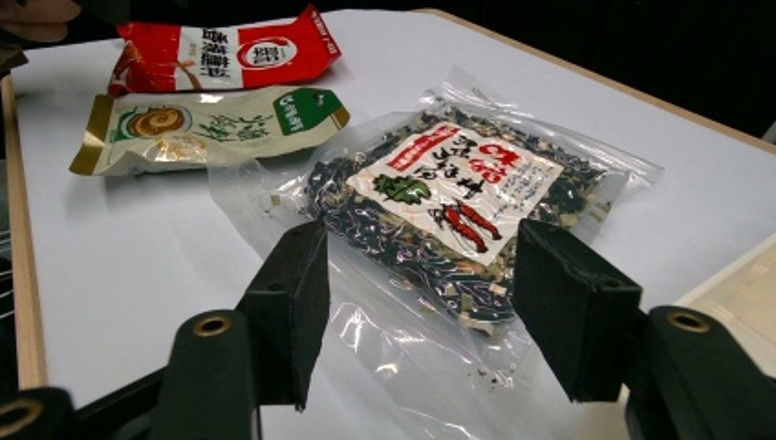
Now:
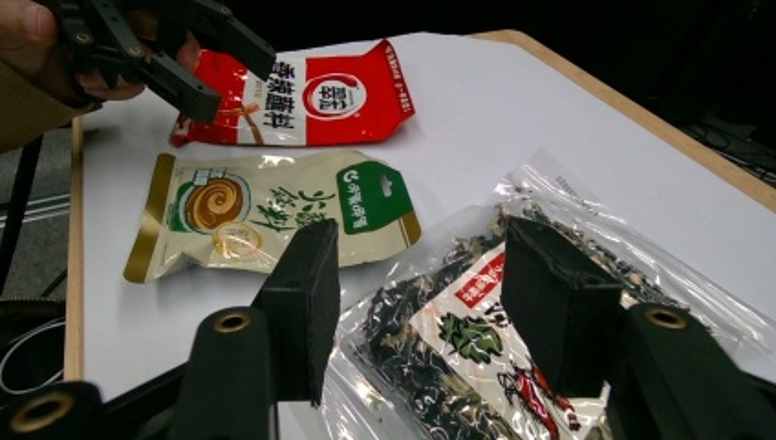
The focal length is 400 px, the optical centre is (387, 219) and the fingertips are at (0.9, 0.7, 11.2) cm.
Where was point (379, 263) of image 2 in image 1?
[314, 147]
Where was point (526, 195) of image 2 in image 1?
[446, 102]
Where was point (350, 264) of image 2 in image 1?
[290, 151]
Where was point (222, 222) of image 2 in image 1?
[165, 131]
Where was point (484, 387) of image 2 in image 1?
[416, 219]
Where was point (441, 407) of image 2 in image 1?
[381, 237]
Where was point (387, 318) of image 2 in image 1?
[325, 182]
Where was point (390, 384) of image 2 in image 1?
[334, 230]
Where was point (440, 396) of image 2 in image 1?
[378, 230]
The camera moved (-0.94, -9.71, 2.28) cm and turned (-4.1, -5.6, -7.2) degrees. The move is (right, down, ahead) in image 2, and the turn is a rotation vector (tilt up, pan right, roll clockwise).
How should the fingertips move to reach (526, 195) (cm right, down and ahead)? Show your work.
Same point in image 1: (446, 102)
Lens distortion: small
Corrected for the turn = (446, 102) rotated by (4.1, 5.6, 7.2) degrees = (505, 79)
Parallax in y = 79 − 195 = -116 px
Pixels from centre = 79 − 219 = -140 px
Depth = (focal length × move down − pixels from centre × move ahead) ÷ parallax = (400 × (-9.71) − (-140) × 2.28) ÷ (-116) = (-3884 − (-319.2)) ÷ (-116) = -3564.8 ÷ (-116) = 30.7 cm
Right of the camera = (x − centre x) × depth ÷ focal length = (526 − 387) × 30.7 ÷ 400 = 10.7 cm
Down from the camera = (y − centre y) × depth ÷ focal length = (195 − 219) × 30.7 ÷ 400 = -1.8 cm
From the fingertips = (right, down, depth) − fingertips = (10.7, -1.8, 30.7) − (0.9, 0.7, 11.2) = (9.8, -2.5, 19.5) cm
Would closing now pinch that exact spot? no
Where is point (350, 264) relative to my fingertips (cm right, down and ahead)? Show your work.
Same point in image 1: (290, 151)
Lens distortion: small
Corrected for the turn = (290, 151) rotated by (4.1, 5.6, 7.2) degrees = (340, 113)
Parallax in y = 113 − 264 = -151 px
Pixels from centre = 113 − 219 = -106 px
Depth = (focal length × move down − pixels from centre × move ahead) ÷ parallax = (400 × (-9.71) − (-106) × 2.28) ÷ (-151) = (-3884 − (-241.68)) ÷ (-151) = -3642.32 ÷ (-151) = 24.1 cm
Right of the camera = (x − centre x) × depth ÷ focal length = (350 − 387) × 24.1 ÷ 400 = -2.2 cm
Down from the camera = (y − centre y) × depth ÷ focal length = (264 − 219) × 24.1 ÷ 400 = 2.7 cm
From the fingertips = (right, down, depth) − fingertips = (-2.2, 2.7, 24.1) − (0.9, 0.7, 11.2) = (-3.1, 2.0, 12.9) cm
Would closing now pinch that exact spot? no
